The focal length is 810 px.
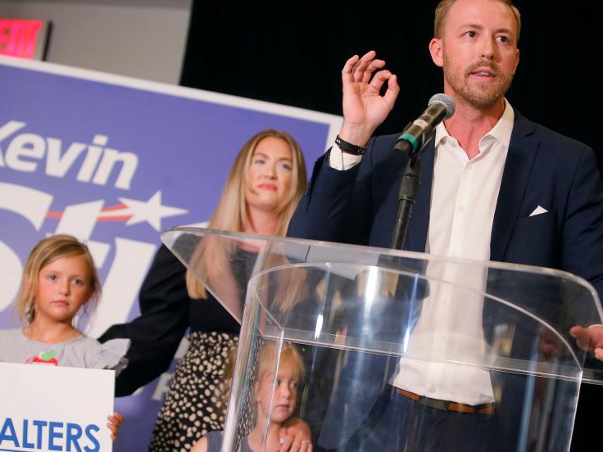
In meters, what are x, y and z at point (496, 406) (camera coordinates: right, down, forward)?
(0.23, 0.21, 0.95)

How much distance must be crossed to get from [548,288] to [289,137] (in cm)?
236

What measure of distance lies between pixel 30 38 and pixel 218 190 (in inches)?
88.1

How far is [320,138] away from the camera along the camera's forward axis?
3276 millimetres

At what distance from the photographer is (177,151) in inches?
128

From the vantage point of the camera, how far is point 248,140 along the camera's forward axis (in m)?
3.24

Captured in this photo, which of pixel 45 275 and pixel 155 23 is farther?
pixel 155 23

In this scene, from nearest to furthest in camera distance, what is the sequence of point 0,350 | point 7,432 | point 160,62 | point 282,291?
point 282,291 < point 7,432 < point 0,350 < point 160,62

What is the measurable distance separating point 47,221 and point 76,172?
0.73ft

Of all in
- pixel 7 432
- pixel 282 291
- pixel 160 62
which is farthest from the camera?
pixel 160 62

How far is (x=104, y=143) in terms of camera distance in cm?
325

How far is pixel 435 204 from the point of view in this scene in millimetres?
1630

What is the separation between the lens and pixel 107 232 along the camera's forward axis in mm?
3141

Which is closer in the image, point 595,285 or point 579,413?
point 595,285

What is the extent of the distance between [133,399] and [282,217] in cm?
86

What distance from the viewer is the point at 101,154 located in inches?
128

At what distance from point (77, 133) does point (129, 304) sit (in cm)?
73

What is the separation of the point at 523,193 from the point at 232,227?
62.7 inches

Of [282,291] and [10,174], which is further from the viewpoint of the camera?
[10,174]

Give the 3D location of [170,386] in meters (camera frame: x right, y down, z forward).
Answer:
(-0.46, 0.56, 2.87)

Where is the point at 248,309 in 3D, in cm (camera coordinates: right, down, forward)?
(-7, 11, 110)

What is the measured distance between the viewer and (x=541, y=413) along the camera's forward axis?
0.96m

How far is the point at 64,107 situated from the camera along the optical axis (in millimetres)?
3300
